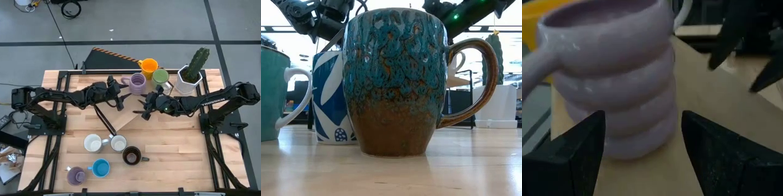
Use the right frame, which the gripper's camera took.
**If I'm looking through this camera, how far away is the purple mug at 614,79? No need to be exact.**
The depth is 4 inches.

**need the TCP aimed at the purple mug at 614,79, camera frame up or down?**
Looks like up.

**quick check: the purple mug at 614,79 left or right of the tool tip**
The purple mug at 614,79? left.

